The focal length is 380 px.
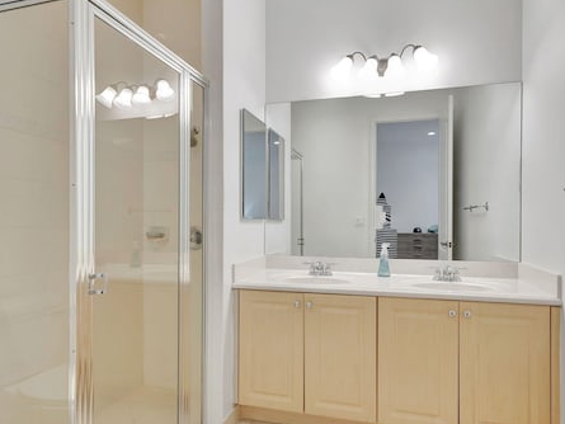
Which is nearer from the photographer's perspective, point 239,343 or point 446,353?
point 446,353

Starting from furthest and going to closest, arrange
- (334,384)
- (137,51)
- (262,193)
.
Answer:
(262,193) → (334,384) → (137,51)

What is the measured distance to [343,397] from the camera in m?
1.93

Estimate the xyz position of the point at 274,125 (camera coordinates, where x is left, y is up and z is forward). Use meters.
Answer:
(0.05, 0.59, 2.62)

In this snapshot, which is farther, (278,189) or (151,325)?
(278,189)

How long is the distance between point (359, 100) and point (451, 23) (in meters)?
0.68

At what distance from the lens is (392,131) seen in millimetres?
2473

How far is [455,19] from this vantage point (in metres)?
2.32

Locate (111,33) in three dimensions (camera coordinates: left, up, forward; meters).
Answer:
(0.61, 0.64, 1.39)

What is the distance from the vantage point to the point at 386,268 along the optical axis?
2318mm

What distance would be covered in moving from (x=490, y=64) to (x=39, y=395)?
274 centimetres

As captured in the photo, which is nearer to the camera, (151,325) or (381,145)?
(151,325)

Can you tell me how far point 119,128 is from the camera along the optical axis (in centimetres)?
145

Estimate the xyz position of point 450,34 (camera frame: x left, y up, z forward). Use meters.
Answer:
(-1.01, 1.07, 2.33)

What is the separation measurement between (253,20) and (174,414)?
7.39 feet

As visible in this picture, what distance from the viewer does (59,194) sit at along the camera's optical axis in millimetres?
1266

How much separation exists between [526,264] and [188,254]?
179 centimetres

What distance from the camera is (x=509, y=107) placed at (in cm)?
223

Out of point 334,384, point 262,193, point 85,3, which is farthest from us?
point 262,193

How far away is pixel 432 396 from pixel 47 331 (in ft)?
5.43

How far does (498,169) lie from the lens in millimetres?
2246

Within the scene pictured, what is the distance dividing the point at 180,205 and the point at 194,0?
162 centimetres

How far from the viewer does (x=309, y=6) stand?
8.40ft
